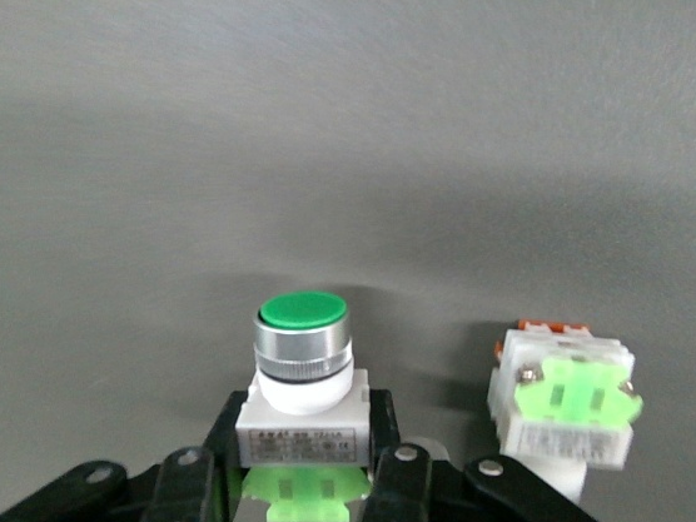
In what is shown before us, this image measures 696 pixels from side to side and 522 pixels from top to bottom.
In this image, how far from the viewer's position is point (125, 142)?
0.159 metres

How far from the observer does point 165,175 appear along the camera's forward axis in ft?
0.531

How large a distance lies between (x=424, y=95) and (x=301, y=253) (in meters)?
0.065

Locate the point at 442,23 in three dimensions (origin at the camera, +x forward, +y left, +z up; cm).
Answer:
(14.2, -2.8, 7.0)

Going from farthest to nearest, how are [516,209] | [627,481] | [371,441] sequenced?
1. [627,481]
2. [516,209]
3. [371,441]

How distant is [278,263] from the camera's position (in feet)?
0.553

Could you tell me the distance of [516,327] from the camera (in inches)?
6.66

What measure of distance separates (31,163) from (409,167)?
0.129 metres

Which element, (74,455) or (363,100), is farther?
(74,455)

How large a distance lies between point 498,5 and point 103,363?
18.6 cm

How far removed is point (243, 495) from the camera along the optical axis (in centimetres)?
14.0

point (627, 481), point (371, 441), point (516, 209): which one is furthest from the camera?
point (627, 481)

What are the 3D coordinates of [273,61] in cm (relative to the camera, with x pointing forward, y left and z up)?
(14.8, 2.3, 6.2)

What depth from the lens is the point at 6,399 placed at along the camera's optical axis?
0.196 m

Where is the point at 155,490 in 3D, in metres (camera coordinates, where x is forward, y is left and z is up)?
(0.105, 0.042, -0.050)

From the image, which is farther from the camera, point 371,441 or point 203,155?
point 203,155

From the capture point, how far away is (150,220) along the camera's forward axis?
16.7 cm

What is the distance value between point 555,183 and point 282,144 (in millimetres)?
88

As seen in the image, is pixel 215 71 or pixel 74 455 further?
pixel 74 455

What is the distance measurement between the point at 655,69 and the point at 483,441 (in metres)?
0.137

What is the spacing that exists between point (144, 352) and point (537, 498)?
14.4cm

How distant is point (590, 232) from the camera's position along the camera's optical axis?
0.157 metres

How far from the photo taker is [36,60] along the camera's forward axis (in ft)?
0.503
